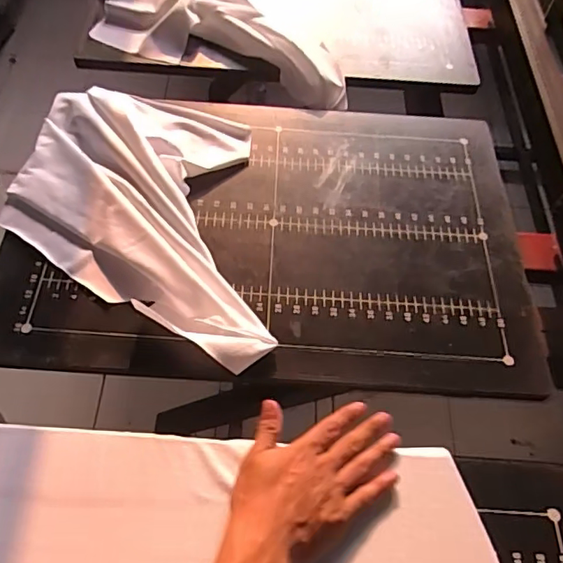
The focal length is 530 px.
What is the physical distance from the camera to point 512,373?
22.01 inches

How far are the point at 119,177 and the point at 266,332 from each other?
27.5 cm

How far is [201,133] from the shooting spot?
2.338 feet

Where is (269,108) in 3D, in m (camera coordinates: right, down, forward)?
(-0.017, -0.246, 0.757)

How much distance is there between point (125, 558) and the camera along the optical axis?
445mm

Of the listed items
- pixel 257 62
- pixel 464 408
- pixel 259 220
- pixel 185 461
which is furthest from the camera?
pixel 257 62

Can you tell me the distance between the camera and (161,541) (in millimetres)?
452

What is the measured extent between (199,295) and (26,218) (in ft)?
0.801

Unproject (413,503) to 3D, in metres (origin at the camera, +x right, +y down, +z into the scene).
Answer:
(0.118, 0.200, 0.486)

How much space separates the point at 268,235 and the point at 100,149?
24.6 cm

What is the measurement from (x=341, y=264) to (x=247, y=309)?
12.3 cm

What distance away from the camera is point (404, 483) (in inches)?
19.34

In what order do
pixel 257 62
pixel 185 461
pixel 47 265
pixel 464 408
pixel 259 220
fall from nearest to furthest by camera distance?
pixel 185 461
pixel 47 265
pixel 259 220
pixel 464 408
pixel 257 62

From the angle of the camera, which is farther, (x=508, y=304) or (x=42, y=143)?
(x=42, y=143)

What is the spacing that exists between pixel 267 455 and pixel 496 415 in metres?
0.380

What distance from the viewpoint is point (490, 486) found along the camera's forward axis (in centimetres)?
50.1

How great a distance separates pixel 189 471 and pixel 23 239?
328mm

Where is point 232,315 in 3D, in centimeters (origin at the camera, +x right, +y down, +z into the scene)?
(-5.1, 3.5, 55.1)

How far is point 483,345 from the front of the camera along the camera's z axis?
1.899ft

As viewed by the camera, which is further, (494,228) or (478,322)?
(494,228)

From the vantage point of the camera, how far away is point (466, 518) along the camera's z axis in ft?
1.584

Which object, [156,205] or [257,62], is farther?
[257,62]

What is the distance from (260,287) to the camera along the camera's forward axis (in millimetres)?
600
